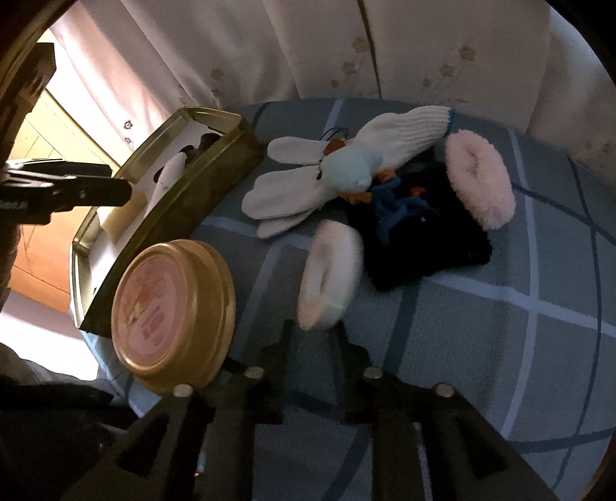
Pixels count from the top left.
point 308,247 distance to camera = 17.3 cm.
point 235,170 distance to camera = 21.0 cm.
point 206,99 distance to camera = 29.5 cm.
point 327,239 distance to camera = 12.0 cm.
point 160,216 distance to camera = 17.5 cm.
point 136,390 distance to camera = 16.1 cm.
